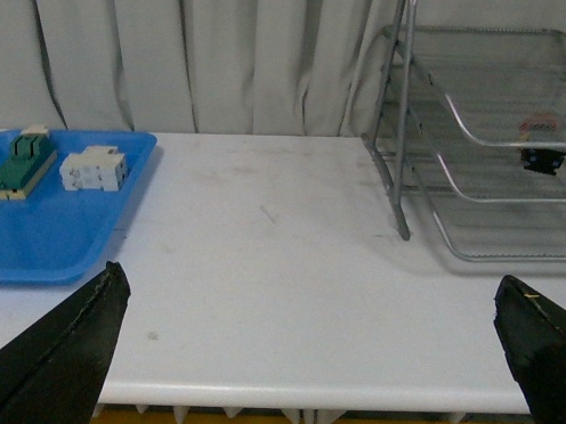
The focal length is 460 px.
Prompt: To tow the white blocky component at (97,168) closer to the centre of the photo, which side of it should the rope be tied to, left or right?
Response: right

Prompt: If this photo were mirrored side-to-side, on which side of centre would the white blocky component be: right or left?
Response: right

